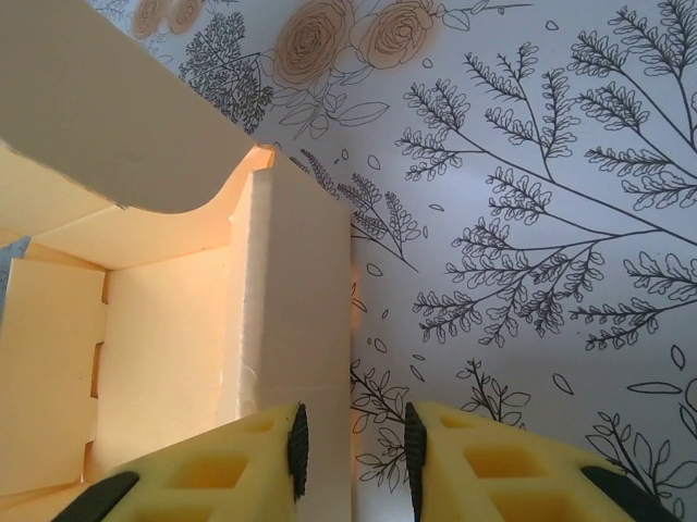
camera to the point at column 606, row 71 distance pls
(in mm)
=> 110 mm.
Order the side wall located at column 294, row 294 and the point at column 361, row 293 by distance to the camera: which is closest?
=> Closer: the side wall located at column 294, row 294
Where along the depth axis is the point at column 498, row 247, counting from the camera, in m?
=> Around 0.116 m.
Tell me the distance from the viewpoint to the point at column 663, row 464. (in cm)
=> Looks like 8.8 cm.
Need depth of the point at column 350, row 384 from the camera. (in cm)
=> About 12.9 cm from the camera.
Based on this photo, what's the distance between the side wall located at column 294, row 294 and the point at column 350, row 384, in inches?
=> My estimate is 1.5 in.
